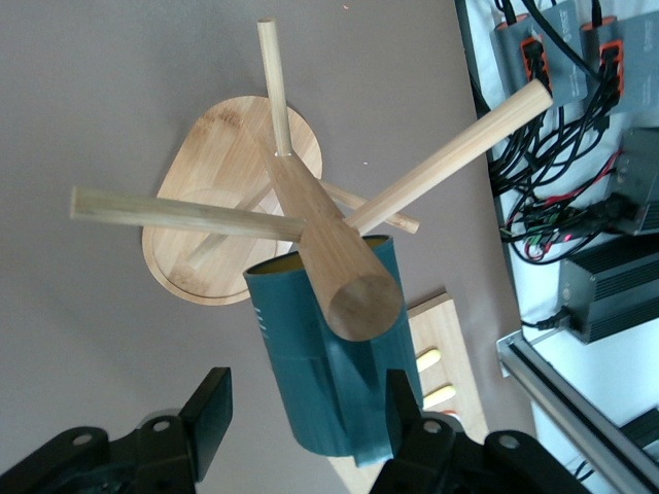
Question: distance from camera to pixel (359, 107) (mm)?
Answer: Roughly 384 millimeters.

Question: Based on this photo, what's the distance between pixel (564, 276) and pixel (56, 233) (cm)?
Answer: It comes to 60.9 centimeters.

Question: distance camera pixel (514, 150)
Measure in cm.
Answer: That's 38.8 centimeters.

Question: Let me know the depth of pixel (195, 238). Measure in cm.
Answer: Roughly 39.0 centimeters from the viewpoint.

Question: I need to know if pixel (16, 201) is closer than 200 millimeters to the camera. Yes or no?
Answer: No.

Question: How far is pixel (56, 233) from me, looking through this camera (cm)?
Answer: Around 36.4 centimeters.

